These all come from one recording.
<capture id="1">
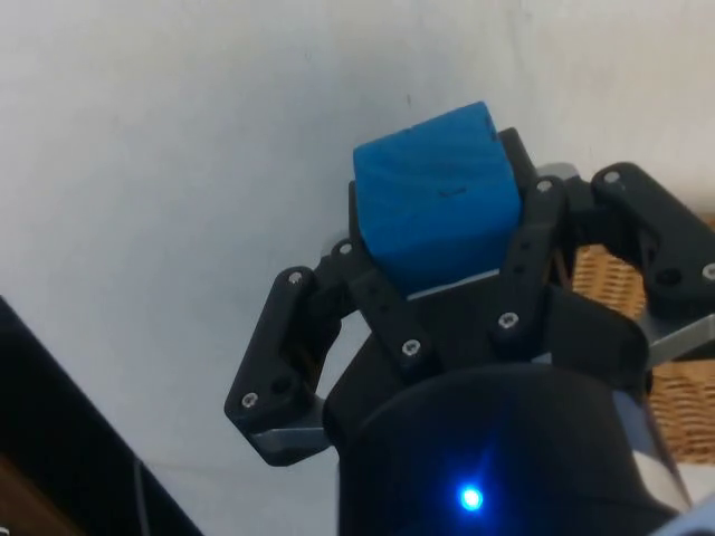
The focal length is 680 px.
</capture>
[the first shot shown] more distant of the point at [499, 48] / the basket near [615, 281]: the basket near [615, 281]
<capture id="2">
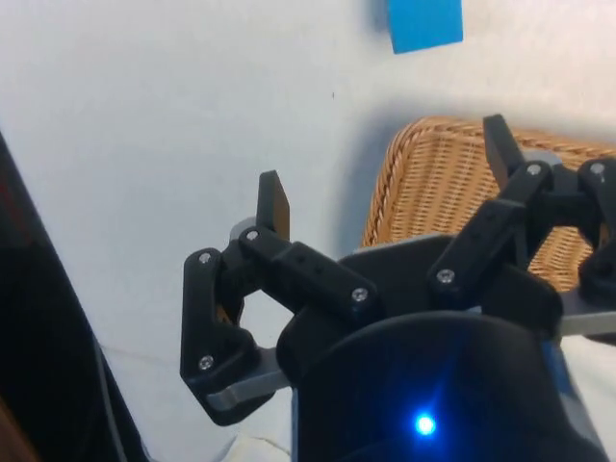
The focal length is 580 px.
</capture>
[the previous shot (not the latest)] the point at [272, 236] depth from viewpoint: 0.43m
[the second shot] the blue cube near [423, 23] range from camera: 0.39m
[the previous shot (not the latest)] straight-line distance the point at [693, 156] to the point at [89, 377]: 0.47m
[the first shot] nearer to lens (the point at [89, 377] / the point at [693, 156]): the point at [693, 156]
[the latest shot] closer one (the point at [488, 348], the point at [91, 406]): the point at [488, 348]
